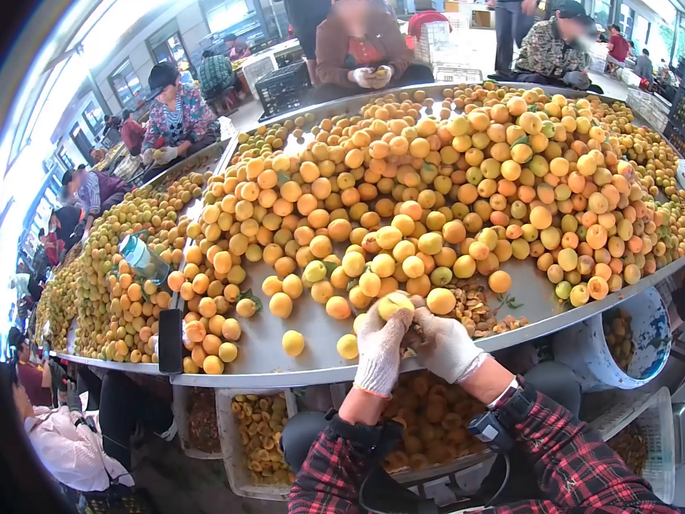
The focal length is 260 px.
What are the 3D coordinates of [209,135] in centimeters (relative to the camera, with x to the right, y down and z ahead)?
(-88.8, -76.3, 141.1)

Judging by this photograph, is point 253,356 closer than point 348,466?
No

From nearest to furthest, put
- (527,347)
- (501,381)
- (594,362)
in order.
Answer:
1. (501,381)
2. (594,362)
3. (527,347)

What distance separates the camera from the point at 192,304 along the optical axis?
0.626 m

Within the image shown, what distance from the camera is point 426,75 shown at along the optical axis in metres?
1.030

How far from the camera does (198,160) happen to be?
120.6 cm

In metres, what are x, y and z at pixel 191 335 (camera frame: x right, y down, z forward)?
(-0.369, 0.178, 0.534)

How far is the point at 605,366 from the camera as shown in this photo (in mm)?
334

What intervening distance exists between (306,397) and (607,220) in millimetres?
1044

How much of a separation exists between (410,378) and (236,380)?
468mm

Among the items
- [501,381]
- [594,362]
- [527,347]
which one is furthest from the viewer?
[527,347]

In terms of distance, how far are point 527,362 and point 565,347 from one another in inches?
5.60

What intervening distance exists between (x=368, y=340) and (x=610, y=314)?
848 mm

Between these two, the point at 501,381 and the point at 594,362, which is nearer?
the point at 501,381

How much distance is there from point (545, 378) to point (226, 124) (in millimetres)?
2554

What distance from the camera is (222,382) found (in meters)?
0.483

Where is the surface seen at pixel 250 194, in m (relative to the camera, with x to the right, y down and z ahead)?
(-0.242, -0.159, 0.642)

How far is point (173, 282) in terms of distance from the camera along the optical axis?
613 millimetres

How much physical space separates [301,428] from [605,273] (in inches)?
25.72

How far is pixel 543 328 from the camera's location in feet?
1.130

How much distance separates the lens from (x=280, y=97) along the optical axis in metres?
1.688

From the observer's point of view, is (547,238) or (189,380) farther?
(189,380)

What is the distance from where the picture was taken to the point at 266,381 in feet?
1.516
